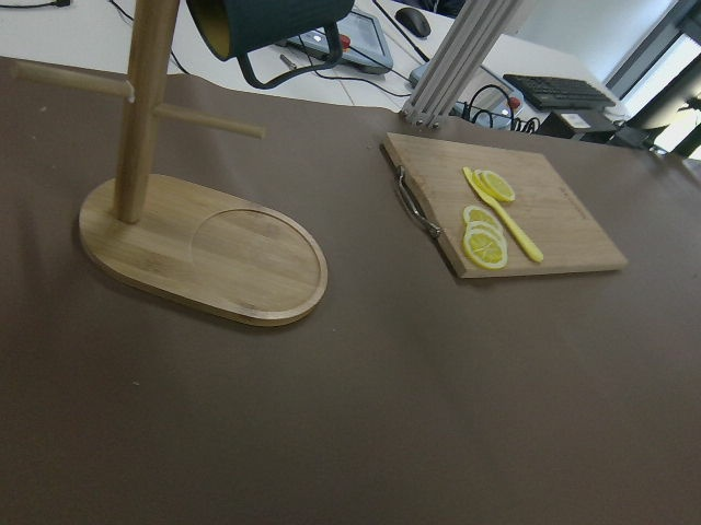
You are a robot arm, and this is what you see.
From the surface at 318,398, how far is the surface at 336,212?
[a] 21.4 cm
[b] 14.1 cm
[a] 21.4 cm
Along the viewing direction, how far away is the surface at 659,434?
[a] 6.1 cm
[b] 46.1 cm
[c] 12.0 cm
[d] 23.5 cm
[b] 46.1 cm
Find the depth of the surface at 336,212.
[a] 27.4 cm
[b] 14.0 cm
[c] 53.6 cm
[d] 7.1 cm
[c] 53.6 cm
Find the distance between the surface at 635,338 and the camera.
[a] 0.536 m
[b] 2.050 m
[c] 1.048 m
[a] 0.536 m
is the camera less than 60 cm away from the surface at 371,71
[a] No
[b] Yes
[a] No
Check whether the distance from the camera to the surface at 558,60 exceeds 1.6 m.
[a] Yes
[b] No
[b] No
